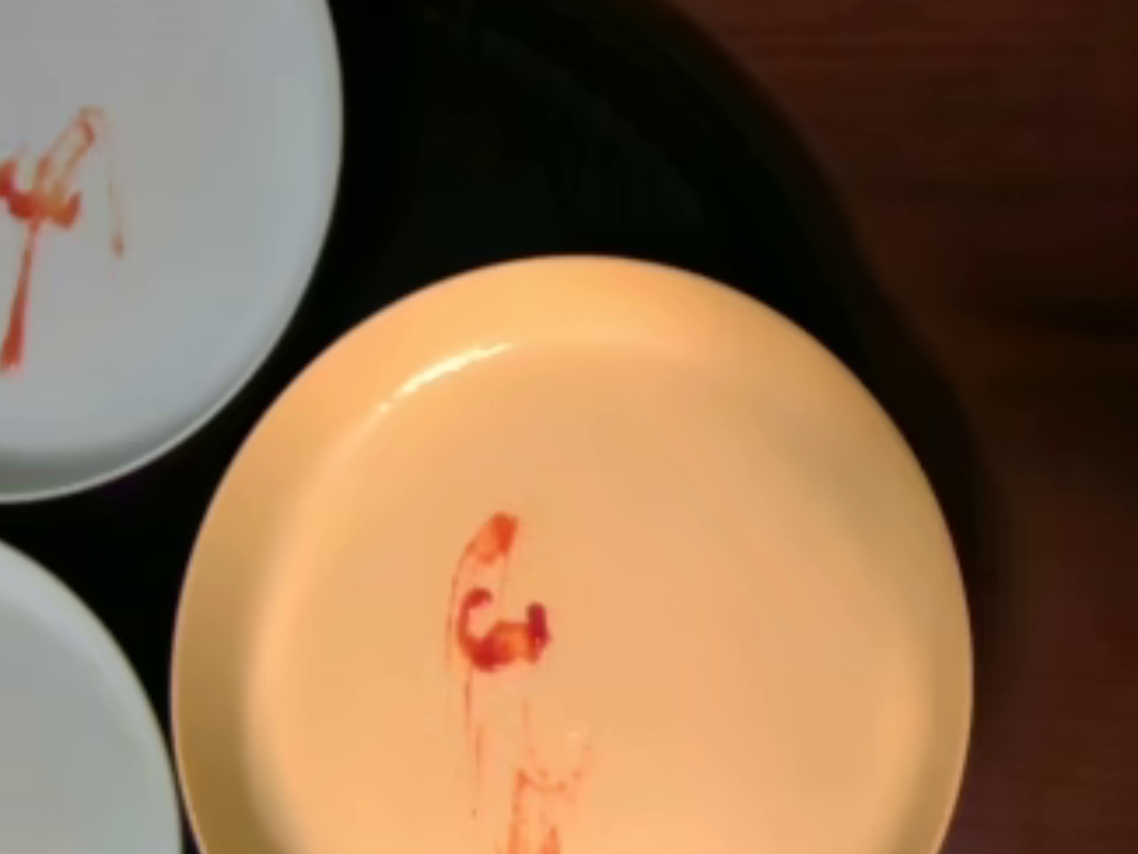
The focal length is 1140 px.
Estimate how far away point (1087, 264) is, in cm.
26.7
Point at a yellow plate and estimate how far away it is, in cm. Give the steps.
Position in the image: (579, 666)
Edges: (176, 686), (971, 686)
Span in the image = 971 − 176 = 795 px
Actual span ≈ 18.1 cm
Distance from the camera = focal length × actual span / span in the image = 1140 × 18.1 / 795 = 26.0 cm
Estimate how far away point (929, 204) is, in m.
0.274
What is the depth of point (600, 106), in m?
0.282
